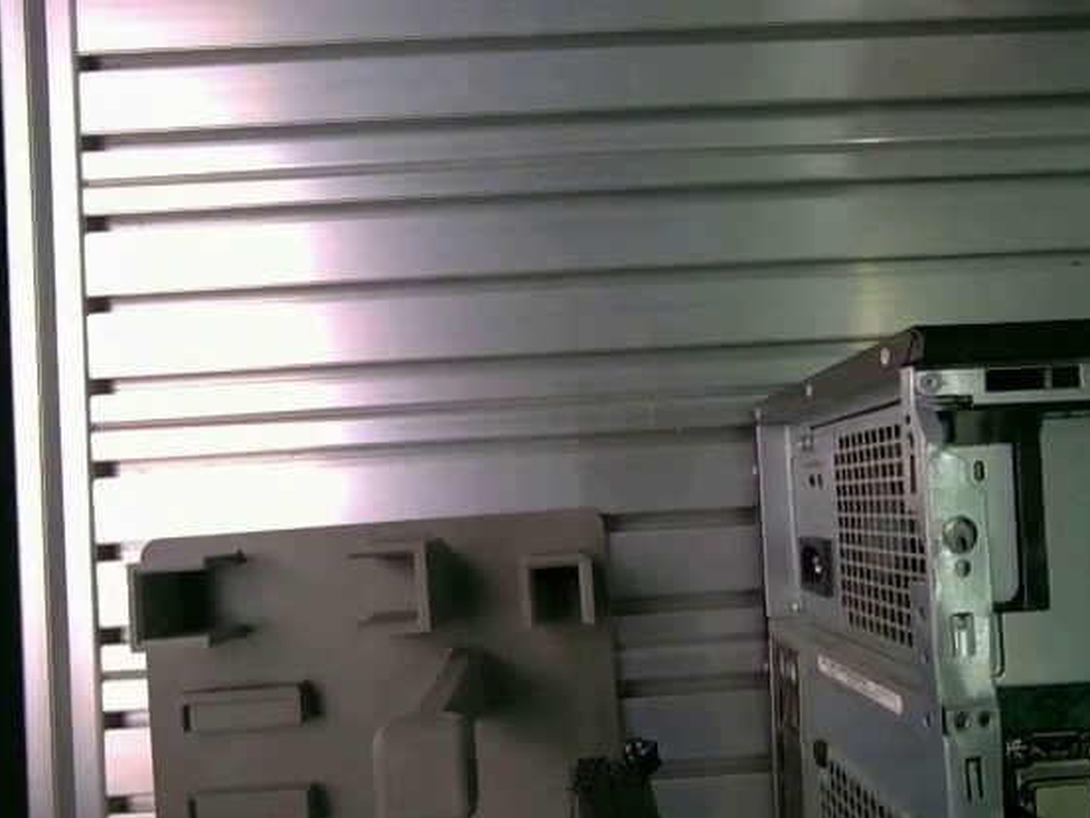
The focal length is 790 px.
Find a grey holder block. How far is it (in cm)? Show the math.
Location: (425, 749)
Endpoints: (374, 738), (474, 738)
Size in pixels = 474 - 374 = 100 px
Actual size ~ 2.9 cm
Depth = focal length * actual size / size in pixels = 790 * 2.9 / 100 = 22.9 cm
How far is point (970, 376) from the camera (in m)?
0.21
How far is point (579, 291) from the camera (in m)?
0.38
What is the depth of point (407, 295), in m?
0.38
